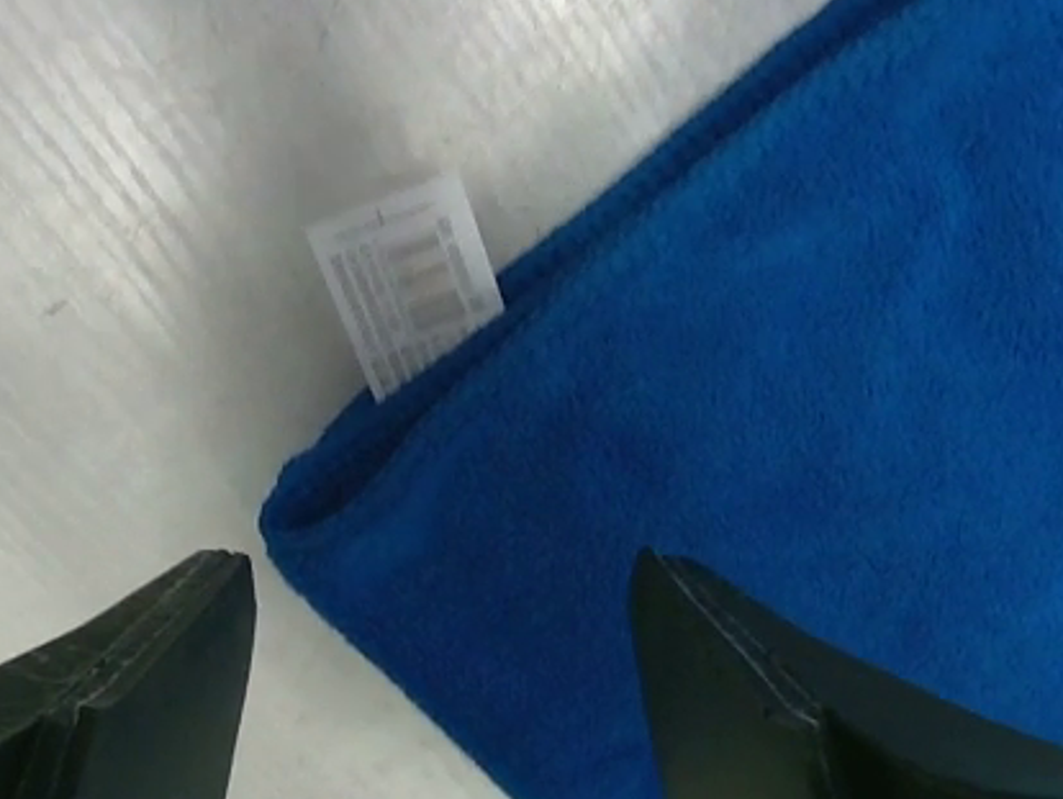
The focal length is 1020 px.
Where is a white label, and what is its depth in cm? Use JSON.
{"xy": [401, 278], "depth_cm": 16.6}
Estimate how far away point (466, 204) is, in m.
0.163
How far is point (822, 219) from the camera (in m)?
0.162
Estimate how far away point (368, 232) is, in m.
0.163
